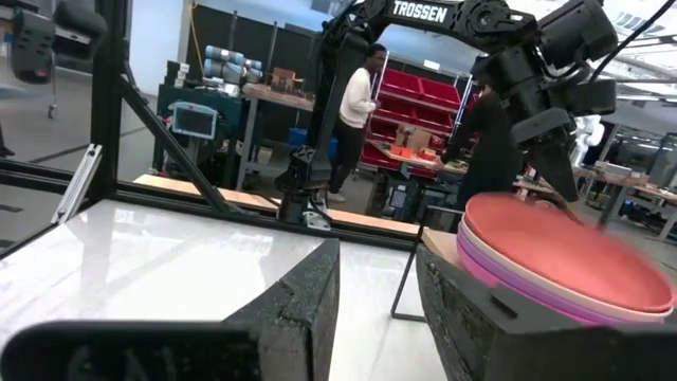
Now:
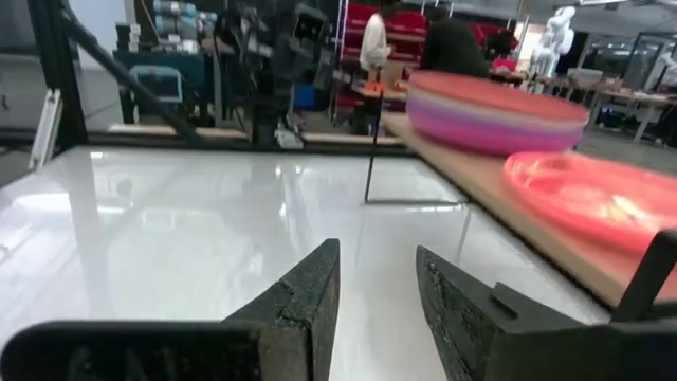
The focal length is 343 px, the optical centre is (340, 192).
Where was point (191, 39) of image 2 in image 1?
[234, 84]
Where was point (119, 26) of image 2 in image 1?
[170, 63]
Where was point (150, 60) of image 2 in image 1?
[192, 98]
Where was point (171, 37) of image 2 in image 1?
[215, 79]
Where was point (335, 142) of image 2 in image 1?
[362, 226]
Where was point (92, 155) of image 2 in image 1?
[117, 212]
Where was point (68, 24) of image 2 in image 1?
[125, 87]
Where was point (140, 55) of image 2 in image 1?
[183, 91]
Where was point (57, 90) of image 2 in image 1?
[99, 145]
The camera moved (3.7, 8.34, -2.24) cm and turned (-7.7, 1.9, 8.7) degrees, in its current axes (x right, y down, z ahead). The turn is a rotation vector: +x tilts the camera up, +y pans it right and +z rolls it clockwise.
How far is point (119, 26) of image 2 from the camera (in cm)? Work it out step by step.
In image 1: (170, 63)
Lens distortion: small
Corrected for the turn = (170, 63) rotated by (7.7, -1.9, -8.7) degrees = (122, 35)
Disparity in y = 35 - 26 = 9 px, too small to triangulate
Estimated depth ~ 229.3 cm
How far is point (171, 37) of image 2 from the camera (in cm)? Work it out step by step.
In image 1: (215, 79)
Lens distortion: small
Corrected for the turn = (215, 79) rotated by (7.7, -1.9, -8.7) degrees = (175, 46)
Disparity in y = 46 - 37 = 9 px, too small to triangulate
Estimated depth ~ 237.7 cm
